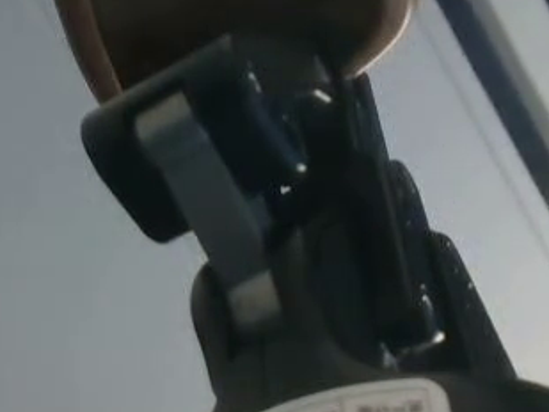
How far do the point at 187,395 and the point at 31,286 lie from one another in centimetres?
24.9

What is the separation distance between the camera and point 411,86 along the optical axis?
135.9 centimetres

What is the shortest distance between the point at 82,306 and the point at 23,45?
32.8 cm

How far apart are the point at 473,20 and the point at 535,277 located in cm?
67.2

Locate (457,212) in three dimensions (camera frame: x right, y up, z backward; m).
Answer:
(0.232, -0.008, -1.409)

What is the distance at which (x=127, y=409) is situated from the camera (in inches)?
53.86

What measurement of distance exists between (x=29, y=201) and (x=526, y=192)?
0.635 meters

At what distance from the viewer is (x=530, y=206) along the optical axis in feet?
4.708

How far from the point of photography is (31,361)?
132.4 cm

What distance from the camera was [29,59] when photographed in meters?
1.241

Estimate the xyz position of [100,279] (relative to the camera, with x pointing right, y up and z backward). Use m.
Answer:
(-0.215, -0.091, -1.321)

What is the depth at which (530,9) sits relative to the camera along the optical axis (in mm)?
1924

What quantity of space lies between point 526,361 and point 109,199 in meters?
0.601

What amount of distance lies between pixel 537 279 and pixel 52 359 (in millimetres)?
638

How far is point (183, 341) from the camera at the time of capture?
53.76 inches

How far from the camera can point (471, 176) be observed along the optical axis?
140.5 centimetres

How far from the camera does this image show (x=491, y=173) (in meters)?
1.410

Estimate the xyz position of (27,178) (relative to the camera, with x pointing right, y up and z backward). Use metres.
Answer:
(-0.295, 0.033, -1.271)
